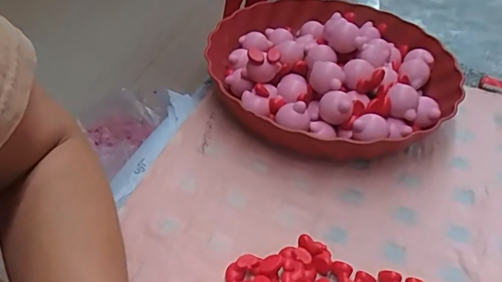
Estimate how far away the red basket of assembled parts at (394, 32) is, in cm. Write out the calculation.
Opposite edges: (204, 52), (464, 98)
Physical size ≈ 26.8 cm
Size in pixels = √((464 − 204)² + (98 − 52)²) = 264 px
Focal length ≈ 470 px
Distance = focal length × physical size / size in pixels = 470 × 26.8 / 264 = 47.7 cm
